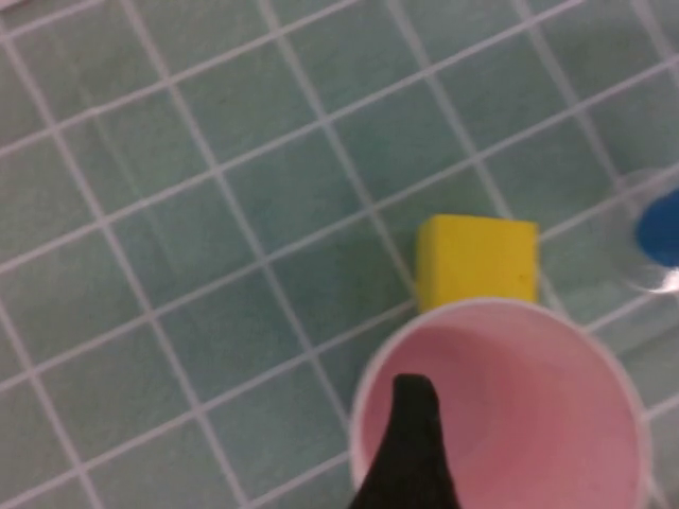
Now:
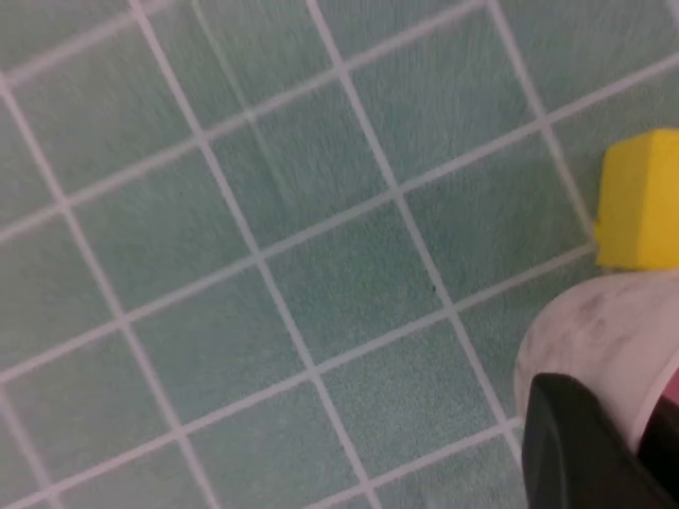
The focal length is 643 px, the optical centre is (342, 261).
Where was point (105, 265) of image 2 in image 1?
[16, 328]
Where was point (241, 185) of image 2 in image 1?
[137, 258]
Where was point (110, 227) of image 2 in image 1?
[22, 296]
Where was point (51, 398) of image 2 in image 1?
out of view
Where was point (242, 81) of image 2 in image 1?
[138, 177]
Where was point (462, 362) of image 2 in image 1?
[319, 394]
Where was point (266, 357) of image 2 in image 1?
[158, 400]
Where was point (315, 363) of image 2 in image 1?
[200, 402]
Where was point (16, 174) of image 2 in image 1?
out of view
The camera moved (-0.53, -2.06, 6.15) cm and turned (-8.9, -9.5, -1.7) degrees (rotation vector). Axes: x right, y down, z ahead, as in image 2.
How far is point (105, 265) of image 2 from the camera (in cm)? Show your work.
Same point in image 1: (16, 328)
Lens distortion: small
Corrected for the turn = (16, 328) rotated by (8.9, 9.5, 1.7) degrees = (141, 219)
Parallax in y = 219 - 265 = -46 px
Pixels from centre = 219 - 261 = -42 px
Depth = (focal length * move down - pixels from centre * move ahead) / parallax = (643 * (-2.06) - (-42) * 6.15) / (-46) = (-1324.58 - (-258.3)) / (-46) = -1066.28 / (-46) = 23.2 cm
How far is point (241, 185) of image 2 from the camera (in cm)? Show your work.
Same point in image 1: (137, 258)
Lens distortion: small
Corrected for the turn = (137, 258) rotated by (8.9, 9.5, 1.7) degrees = (249, 155)
Parallax in y = 155 - 185 = -30 px
Pixels from centre = 155 - 261 = -106 px
Depth = (focal length * move down - pixels from centre * move ahead) / parallax = (643 * (-2.06) - (-106) * 6.15) / (-30) = (-1324.58 - (-651.9)) / (-30) = -672.68 / (-30) = 22.4 cm
